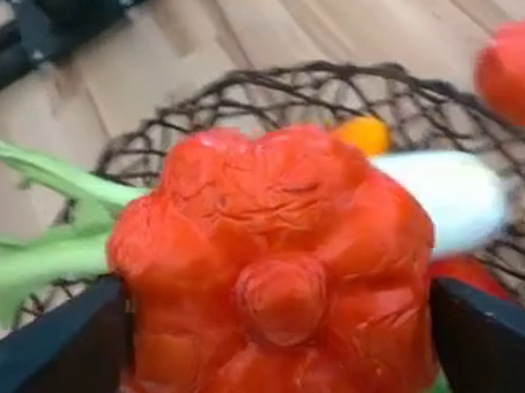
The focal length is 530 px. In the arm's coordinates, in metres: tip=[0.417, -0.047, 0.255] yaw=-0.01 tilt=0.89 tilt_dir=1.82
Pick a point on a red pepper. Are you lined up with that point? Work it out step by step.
Red pepper: at (279, 300)
Spot straight below the gripper: (287, 295)
Gap right in the picture ≈ 0.001 m
Gap up in the picture ≈ -0.006 m
Picture right, in the arm's axes = (cos(yaw), sin(yaw)) = (cos(-0.01), sin(-0.01)) = (1.000, -0.010)
Picture up, in the arm's axes = (-sin(yaw), cos(yaw)) = (0.010, 1.000)
Move = gap right × picture right + gap up × picture up = 0.001 × (1.000, -0.010) + (-0.006) × (0.010, 1.000) = (0.001, -0.006) m
Target = tip + move = (0.417, -0.047) + (0.001, -0.006) = (0.418, -0.053) m
Length of the move = √(0.001² + (-0.006)²) = 0.006 m
Lined up (within 0.02 m)? 0.006 < 0.02, so yes
